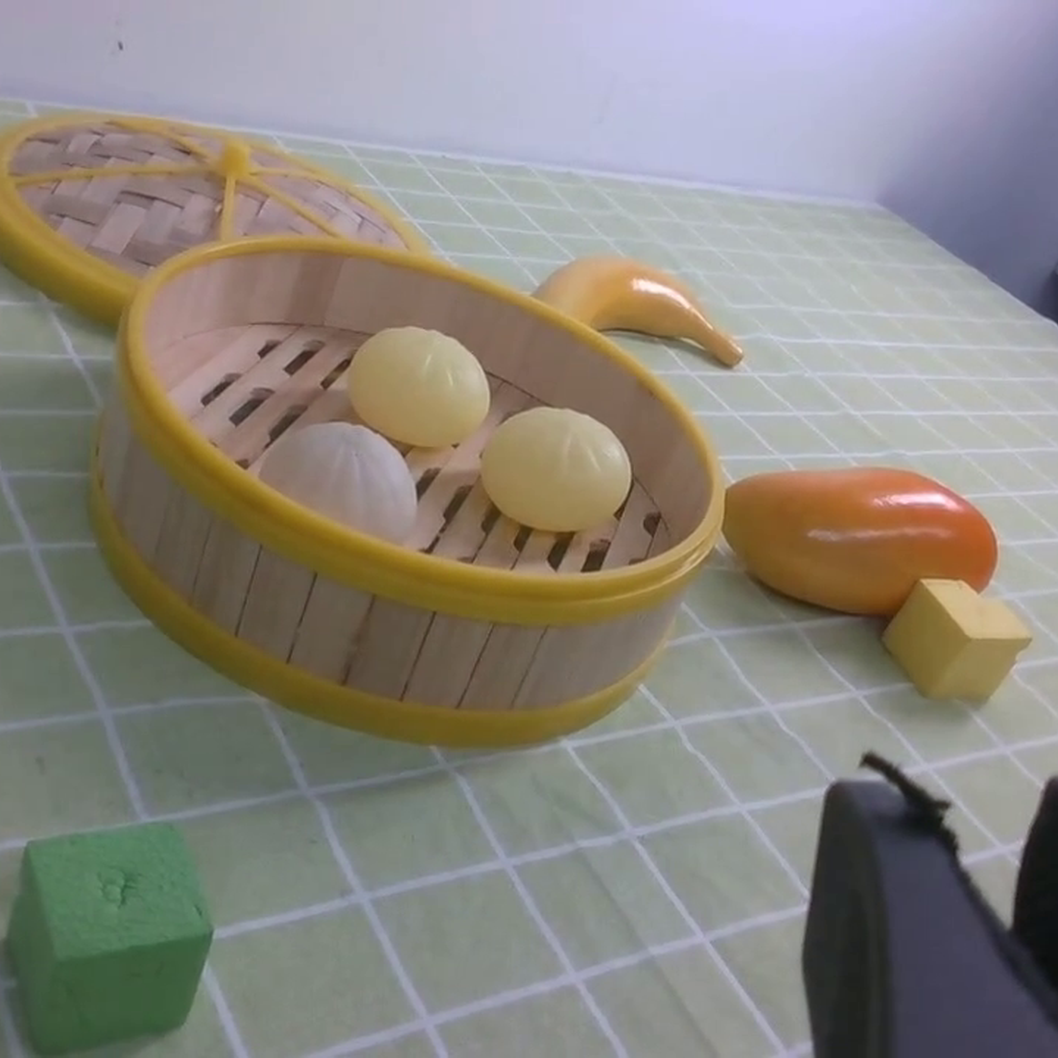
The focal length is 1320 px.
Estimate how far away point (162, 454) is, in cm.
38.9
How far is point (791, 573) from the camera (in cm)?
52.9
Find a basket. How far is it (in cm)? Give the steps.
Pixel: (465, 637)
Opposite edges: (116, 391), (679, 602)
Apparent size = √((679 - 116)² + (602 - 391)²) = 601 px
Real size ≈ 18.8 cm
Distance from the camera = focal length × real size / apparent size = 1320 × 18.8 / 601 = 41.3 cm
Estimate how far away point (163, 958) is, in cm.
28.4
